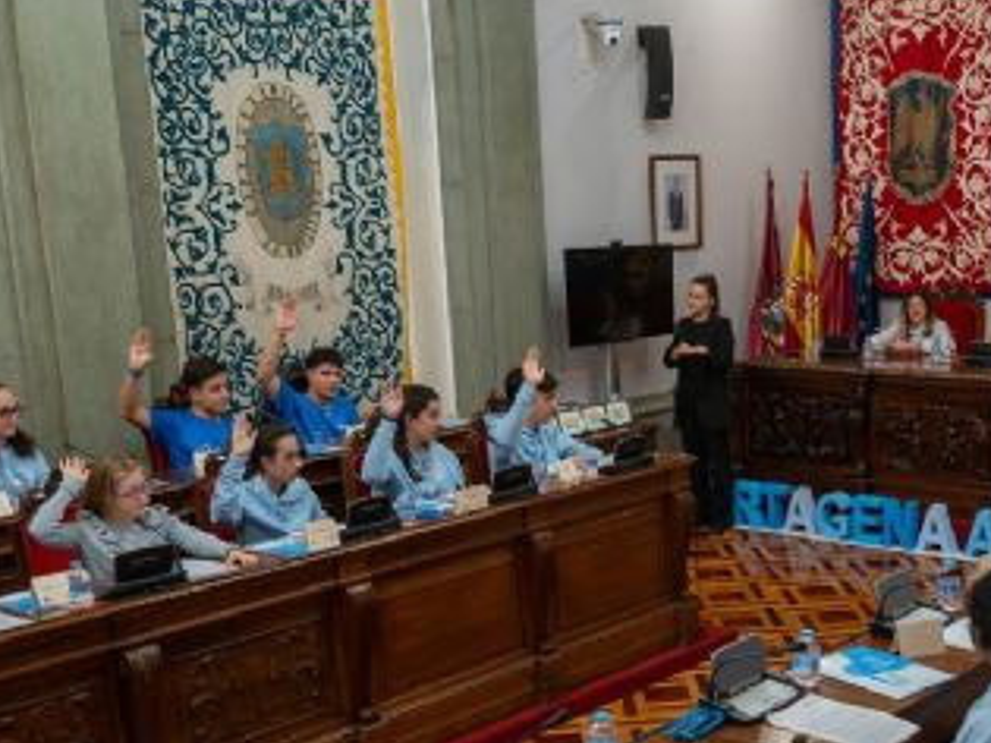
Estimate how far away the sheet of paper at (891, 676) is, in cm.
395.7
